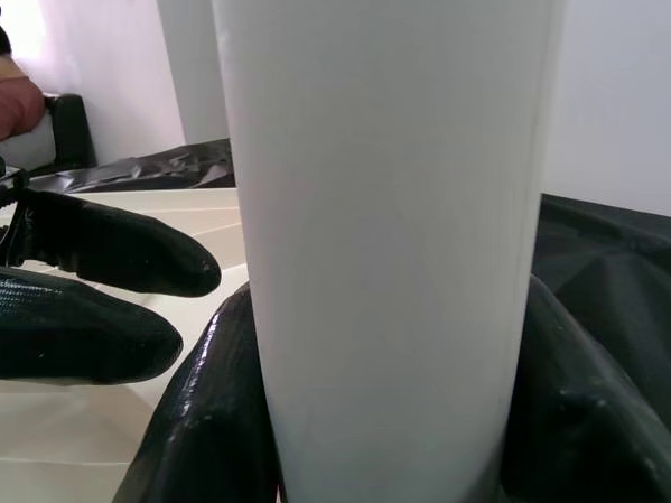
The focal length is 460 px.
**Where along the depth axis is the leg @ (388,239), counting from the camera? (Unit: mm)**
52 mm

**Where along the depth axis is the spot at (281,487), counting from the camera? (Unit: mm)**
67 mm

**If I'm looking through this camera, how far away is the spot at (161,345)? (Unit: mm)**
115 mm

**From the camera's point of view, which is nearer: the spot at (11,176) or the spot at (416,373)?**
The spot at (416,373)

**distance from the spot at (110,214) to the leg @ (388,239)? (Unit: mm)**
164 mm

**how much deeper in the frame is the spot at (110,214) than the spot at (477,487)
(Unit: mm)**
121 mm

